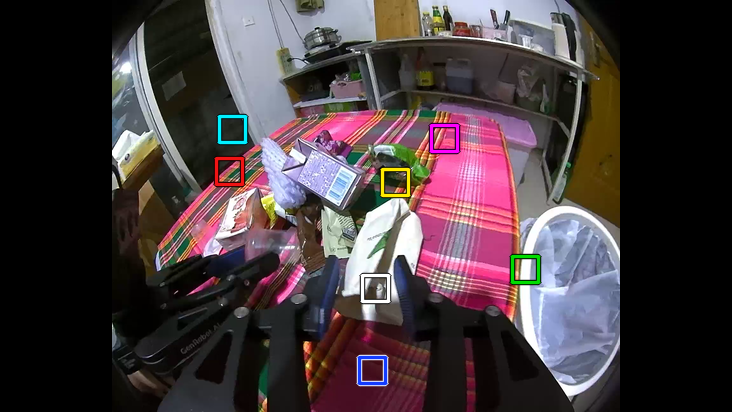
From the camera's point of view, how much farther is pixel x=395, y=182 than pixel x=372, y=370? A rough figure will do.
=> Close to 126 mm.
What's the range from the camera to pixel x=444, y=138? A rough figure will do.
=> It's roughly 276 mm from the lens.
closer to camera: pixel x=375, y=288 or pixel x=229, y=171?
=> Going with pixel x=375, y=288.
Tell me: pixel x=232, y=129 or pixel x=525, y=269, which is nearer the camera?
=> Pixel x=525, y=269 sits closer.
